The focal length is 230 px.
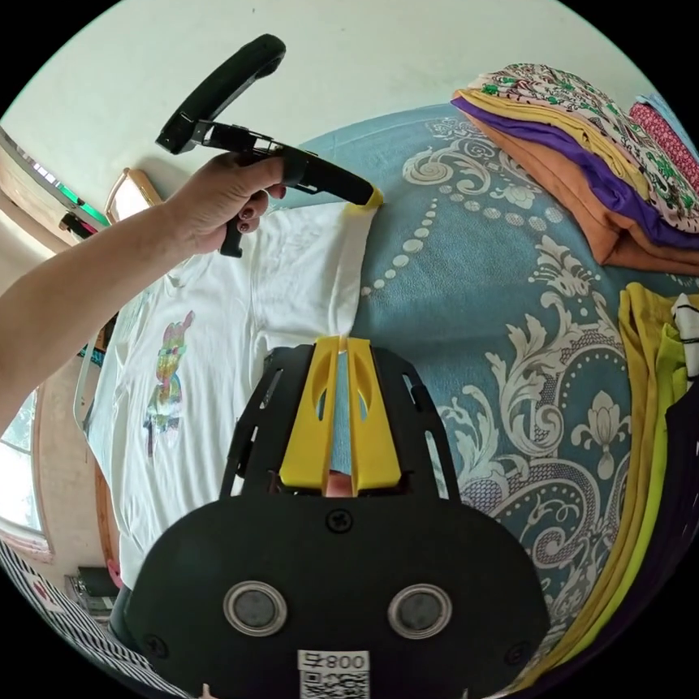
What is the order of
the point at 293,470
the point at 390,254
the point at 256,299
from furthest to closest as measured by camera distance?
the point at 256,299 → the point at 390,254 → the point at 293,470

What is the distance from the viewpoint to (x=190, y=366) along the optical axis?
316 millimetres

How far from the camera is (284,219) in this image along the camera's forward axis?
341 mm

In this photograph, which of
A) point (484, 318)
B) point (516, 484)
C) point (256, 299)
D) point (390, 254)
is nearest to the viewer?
point (516, 484)

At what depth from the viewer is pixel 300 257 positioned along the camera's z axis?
296mm

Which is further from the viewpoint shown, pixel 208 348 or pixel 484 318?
pixel 208 348

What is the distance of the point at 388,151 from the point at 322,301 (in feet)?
1.076

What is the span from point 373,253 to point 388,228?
0.137 ft

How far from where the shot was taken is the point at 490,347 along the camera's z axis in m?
0.162

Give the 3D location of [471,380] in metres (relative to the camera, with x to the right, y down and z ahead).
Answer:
(0.094, 0.024, 0.161)

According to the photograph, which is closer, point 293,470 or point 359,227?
point 293,470

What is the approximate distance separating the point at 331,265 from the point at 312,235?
86mm

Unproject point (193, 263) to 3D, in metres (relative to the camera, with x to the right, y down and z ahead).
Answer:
(-0.379, -0.210, 0.449)

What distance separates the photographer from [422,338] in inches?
7.47

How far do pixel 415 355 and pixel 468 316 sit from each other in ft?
0.188

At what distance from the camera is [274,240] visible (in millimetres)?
335

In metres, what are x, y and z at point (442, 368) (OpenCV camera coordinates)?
(0.075, 0.016, 0.174)

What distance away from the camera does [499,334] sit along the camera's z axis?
0.162 meters

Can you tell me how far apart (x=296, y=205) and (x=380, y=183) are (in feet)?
0.519

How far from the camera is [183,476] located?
241 millimetres

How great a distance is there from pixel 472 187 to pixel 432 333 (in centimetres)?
21.3

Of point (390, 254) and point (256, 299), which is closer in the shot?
point (390, 254)

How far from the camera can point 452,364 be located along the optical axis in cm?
17.2
